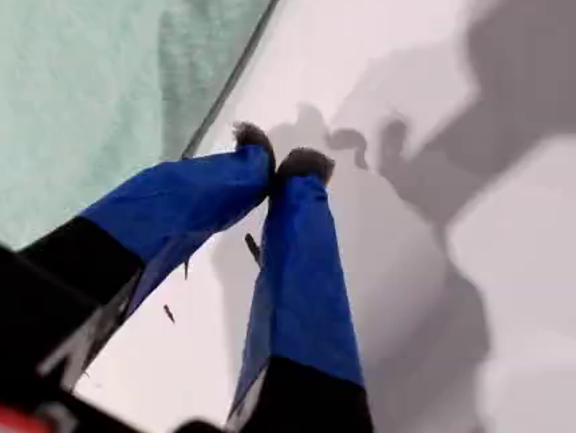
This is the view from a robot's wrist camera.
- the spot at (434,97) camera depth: 18.7 cm.
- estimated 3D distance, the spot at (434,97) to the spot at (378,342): 7.5 cm.
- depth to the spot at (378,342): 20.1 cm.
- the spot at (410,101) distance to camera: 19.0 cm.
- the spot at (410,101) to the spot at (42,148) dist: 14.9 cm.
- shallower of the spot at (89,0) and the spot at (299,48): The spot at (299,48).
